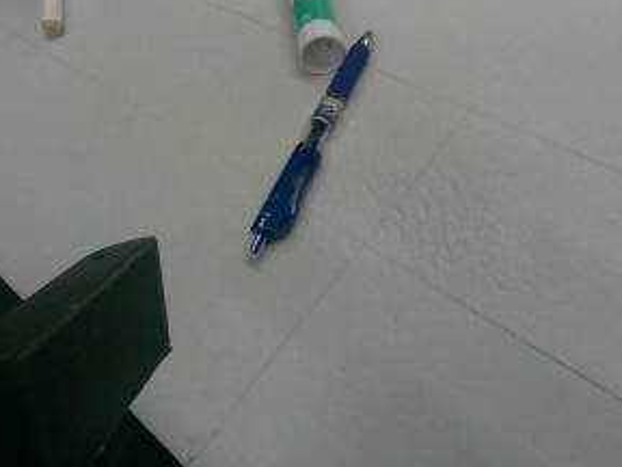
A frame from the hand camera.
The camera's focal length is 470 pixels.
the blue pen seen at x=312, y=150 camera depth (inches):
8.9
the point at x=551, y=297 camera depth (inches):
6.9
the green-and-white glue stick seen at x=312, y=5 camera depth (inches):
10.1
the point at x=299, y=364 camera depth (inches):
7.3
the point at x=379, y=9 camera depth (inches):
11.1
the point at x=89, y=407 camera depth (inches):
2.7
